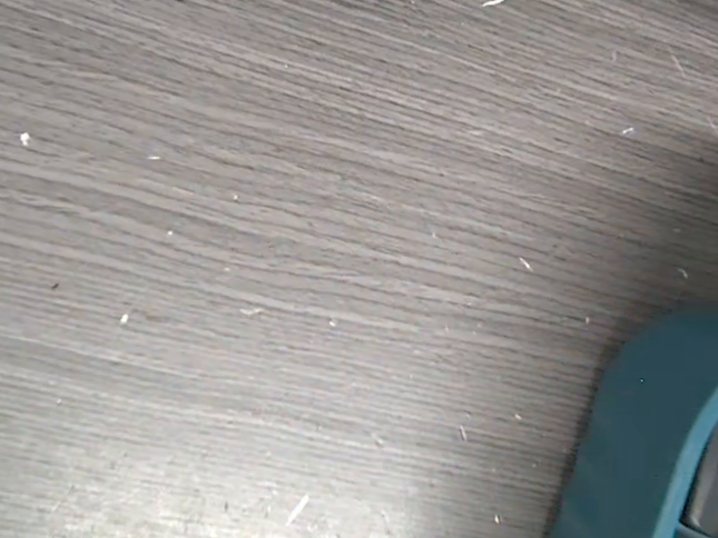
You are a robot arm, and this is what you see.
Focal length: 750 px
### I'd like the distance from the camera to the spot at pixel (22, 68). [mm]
About 209 millimeters from the camera.

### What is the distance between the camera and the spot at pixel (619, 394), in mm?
Maybe 251 millimeters.

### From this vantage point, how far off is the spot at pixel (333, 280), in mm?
It's roughly 242 millimeters from the lens.

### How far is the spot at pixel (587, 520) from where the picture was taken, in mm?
Around 245 millimeters.

